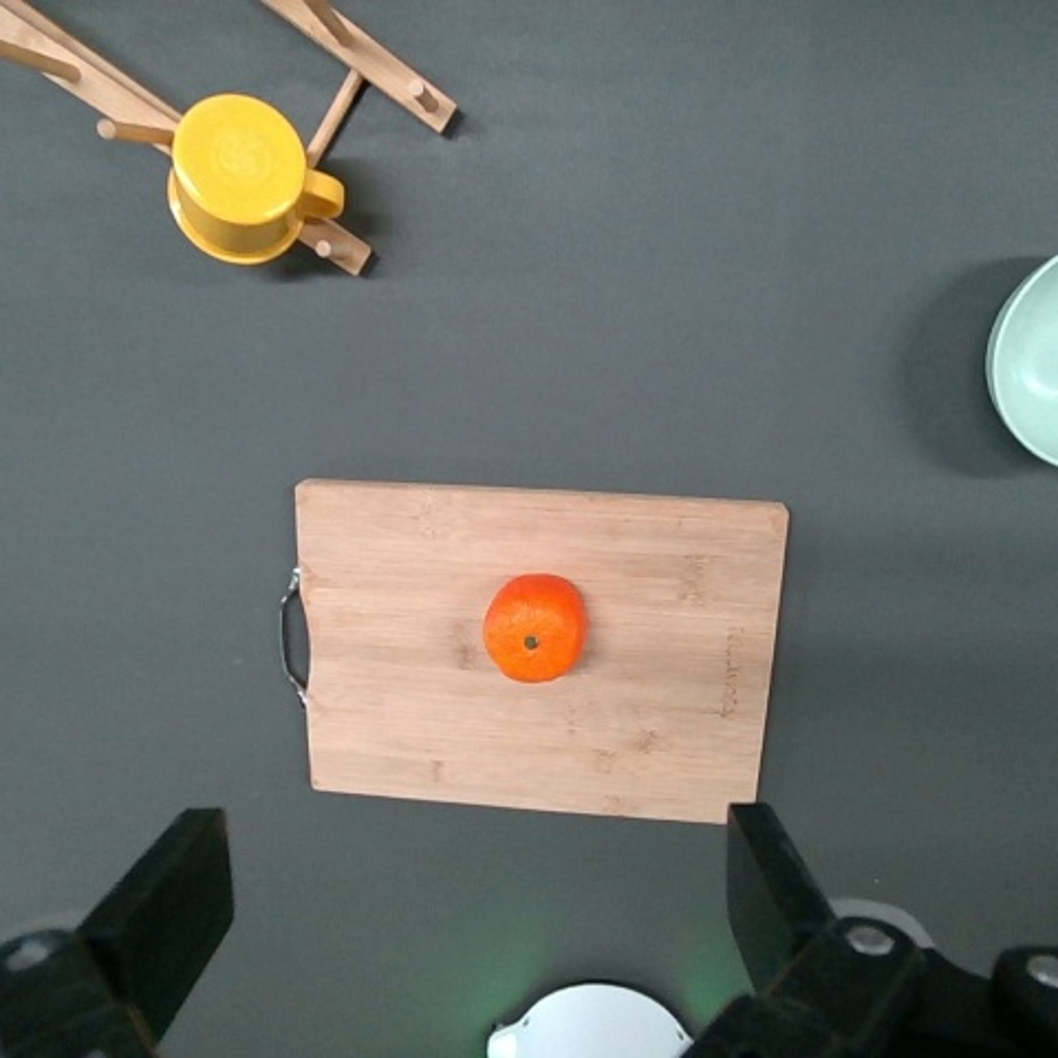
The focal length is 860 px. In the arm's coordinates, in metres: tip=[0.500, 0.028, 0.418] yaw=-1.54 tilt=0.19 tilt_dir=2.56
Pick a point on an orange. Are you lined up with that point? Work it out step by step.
Orange: pixel (536, 618)
Going straight down, the gripper lands at: (590, 476)
Offset right in the image: about -0.031 m
Offset up in the image: about -0.077 m
Image right, in the arm's axes = (cos(yaw), sin(yaw)) = (cos(-1.54), sin(-1.54)) = (0.031, -1.000)
Image up, in the arm's axes = (-sin(yaw), cos(yaw)) = (1.000, 0.031)
Move = offset right * image right + offset up * image up = -0.031 * (0.031, -1.000) + (-0.077) * (1.000, 0.031) = (-0.078, 0.029) m
Target = tip + move = (0.500, 0.028) + (-0.078, 0.029) = (0.422, 0.057) m
Distance to move = sqrt((-0.078)^2 + 0.029^2) = 0.083 m
Lined up (within 0.02 m)? 0.083 >= 0.02, so no
